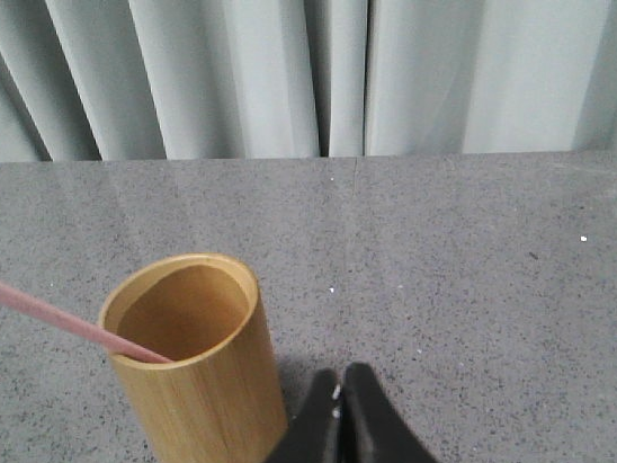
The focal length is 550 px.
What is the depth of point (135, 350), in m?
0.26
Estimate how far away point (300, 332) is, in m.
0.43
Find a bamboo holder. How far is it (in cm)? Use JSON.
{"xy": [198, 377], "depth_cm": 25.2}
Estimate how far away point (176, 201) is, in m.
0.60
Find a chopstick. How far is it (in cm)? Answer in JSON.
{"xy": [66, 320], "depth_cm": 22.6}
